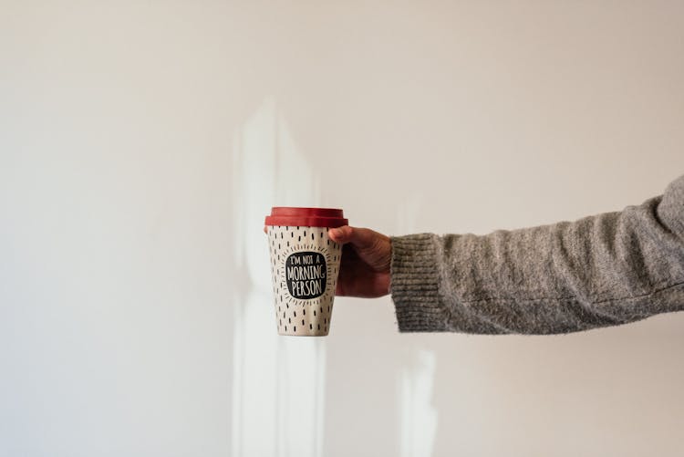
Q1. How far apart, point to point, are pixel column 366, row 25 and the reusable coffee cup seen at column 304, row 267? Round it.
A1. 2 feet.

Q2. Check: the reusable coffee cup seen at column 304, row 267 nearer than 2 feet to camera? Reply YES or NO.
A2. NO.

Q3. Which one is more in the foreground, the red plastic lid seen at column 306, row 217 or pixel column 562, row 150?
A3. The red plastic lid seen at column 306, row 217.

Q4. Is the distance from the camera to pixel column 474, row 315 smaller than the distance from the camera to pixel column 366, row 25? Reply YES or NO.
A4. YES.

Q5. Say the depth of pixel column 431, row 302. Round it.
A5. 5 feet.

Q6. Next, the distance between pixel column 562, row 150 and the red plastic lid seen at column 306, row 217. Round it.
A6. 2 feet.

